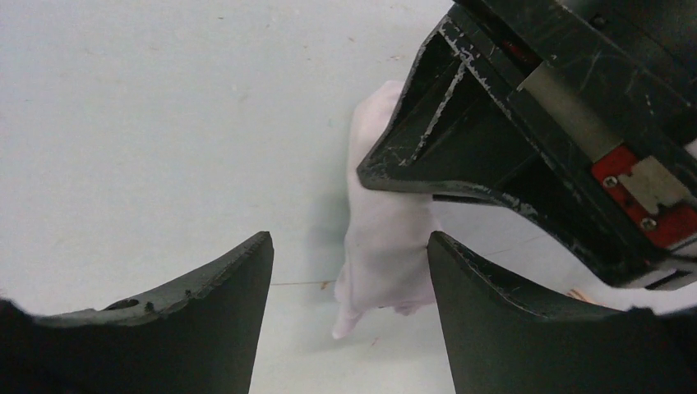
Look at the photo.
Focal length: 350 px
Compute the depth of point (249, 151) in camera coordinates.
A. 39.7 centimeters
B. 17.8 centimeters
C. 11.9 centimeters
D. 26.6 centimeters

B.

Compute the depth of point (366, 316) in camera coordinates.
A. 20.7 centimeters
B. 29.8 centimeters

A.

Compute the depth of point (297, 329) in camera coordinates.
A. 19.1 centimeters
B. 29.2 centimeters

A.

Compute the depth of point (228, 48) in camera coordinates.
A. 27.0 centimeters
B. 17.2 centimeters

B.

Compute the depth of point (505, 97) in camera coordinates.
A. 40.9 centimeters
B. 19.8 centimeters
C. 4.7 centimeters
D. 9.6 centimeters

D.

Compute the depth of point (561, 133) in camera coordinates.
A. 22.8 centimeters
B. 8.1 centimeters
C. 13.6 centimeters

B.

